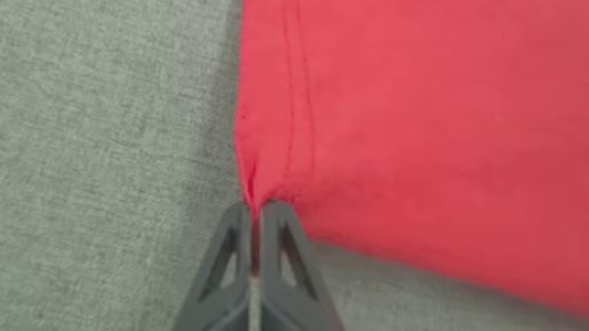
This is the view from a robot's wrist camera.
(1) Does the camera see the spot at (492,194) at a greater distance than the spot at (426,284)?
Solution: yes
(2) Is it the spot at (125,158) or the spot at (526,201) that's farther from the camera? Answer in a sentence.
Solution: The spot at (526,201) is further away.
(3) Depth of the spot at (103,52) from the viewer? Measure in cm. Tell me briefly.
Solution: Estimated at 14.9 cm.
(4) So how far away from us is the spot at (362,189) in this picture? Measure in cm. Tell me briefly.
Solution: Roughly 15.6 cm.
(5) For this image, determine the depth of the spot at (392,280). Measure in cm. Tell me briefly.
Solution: 14.7 cm.
